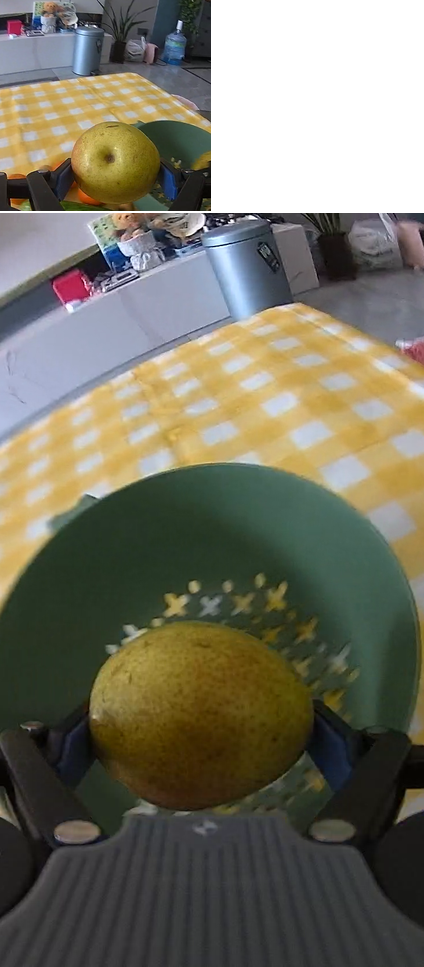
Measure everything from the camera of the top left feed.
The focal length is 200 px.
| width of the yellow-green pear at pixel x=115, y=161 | 5.6 cm |
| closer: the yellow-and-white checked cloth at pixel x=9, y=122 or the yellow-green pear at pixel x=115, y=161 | The yellow-green pear |
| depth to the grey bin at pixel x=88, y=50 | 158.6 cm |
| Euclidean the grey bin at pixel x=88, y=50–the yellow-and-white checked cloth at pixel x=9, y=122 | 131.0 cm |
